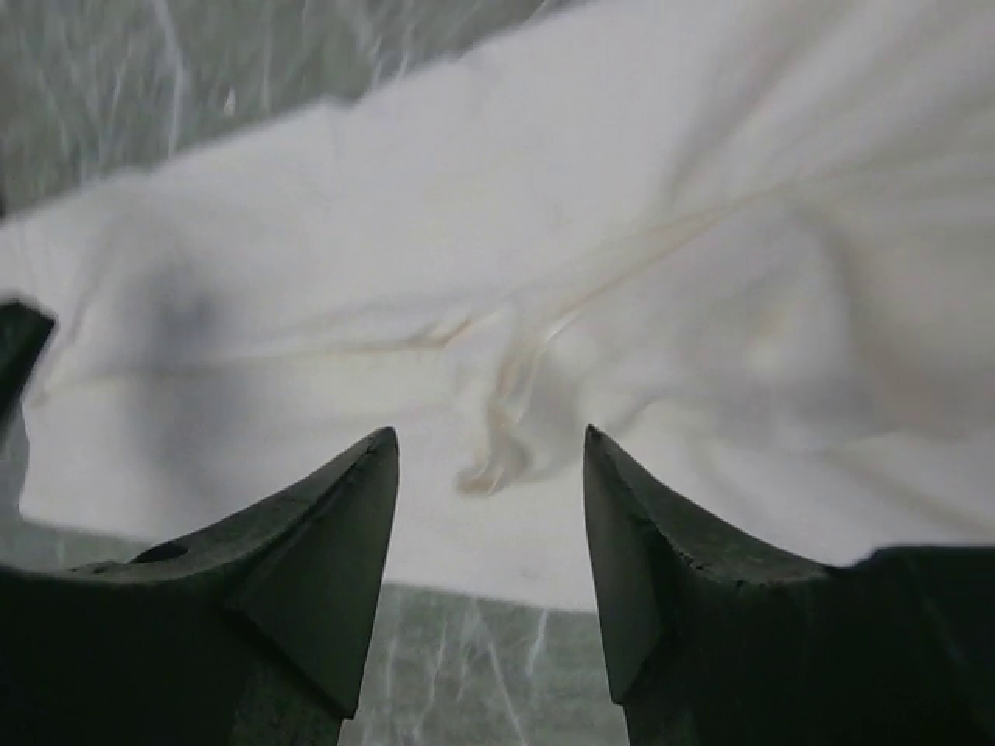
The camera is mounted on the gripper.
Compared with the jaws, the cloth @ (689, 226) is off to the right.
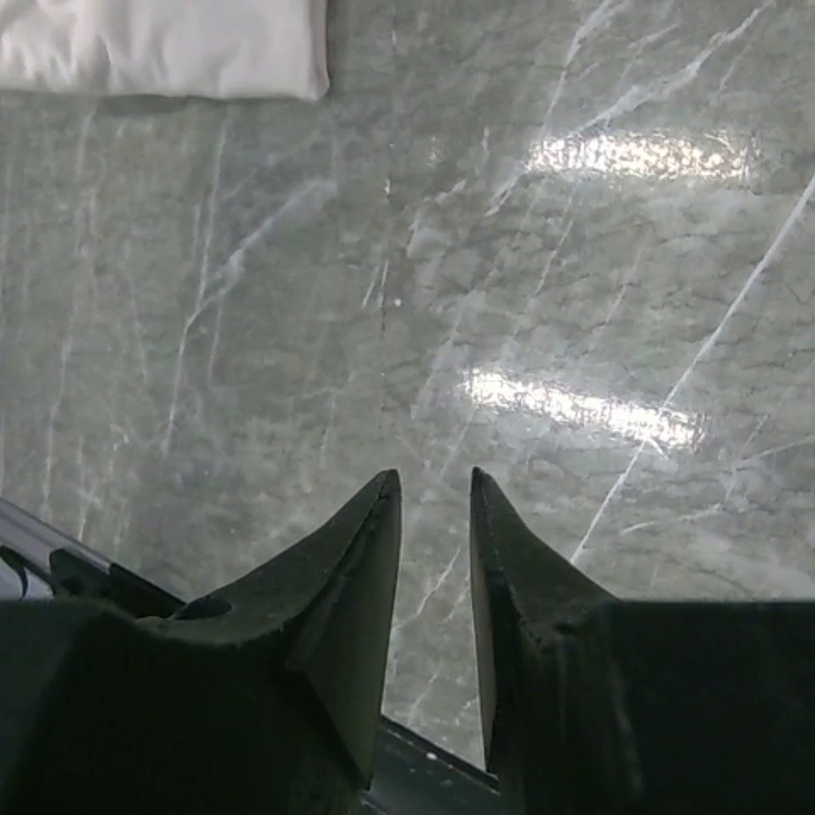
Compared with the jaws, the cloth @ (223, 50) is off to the left.
